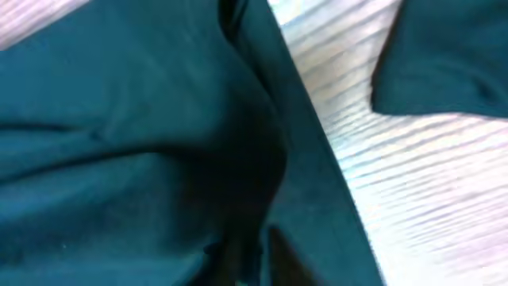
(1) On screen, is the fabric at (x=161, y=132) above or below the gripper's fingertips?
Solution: Above
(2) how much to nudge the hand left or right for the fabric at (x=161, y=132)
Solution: 2.4 inches left
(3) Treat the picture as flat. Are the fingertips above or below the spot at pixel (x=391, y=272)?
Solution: Above
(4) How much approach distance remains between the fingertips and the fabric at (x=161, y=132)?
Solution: Approx. 3.5 inches
